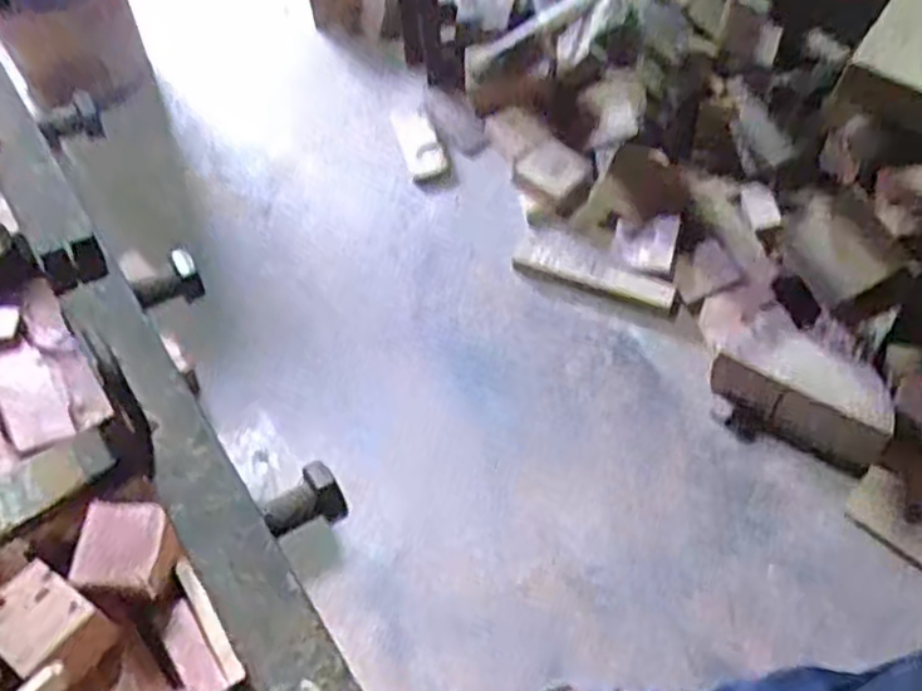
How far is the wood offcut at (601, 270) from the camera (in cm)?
165.0
